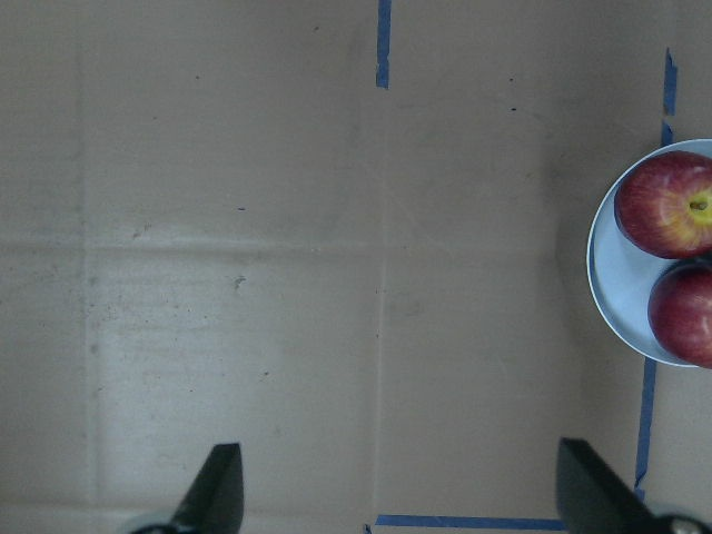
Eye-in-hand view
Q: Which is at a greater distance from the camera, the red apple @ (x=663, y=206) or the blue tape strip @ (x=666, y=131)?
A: the blue tape strip
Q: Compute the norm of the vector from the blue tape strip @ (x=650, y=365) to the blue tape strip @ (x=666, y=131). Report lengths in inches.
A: 7.7 in
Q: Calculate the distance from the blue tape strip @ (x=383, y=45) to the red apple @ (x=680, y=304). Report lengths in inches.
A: 12.0 in
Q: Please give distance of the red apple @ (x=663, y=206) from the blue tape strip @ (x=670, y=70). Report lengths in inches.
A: 5.4 in
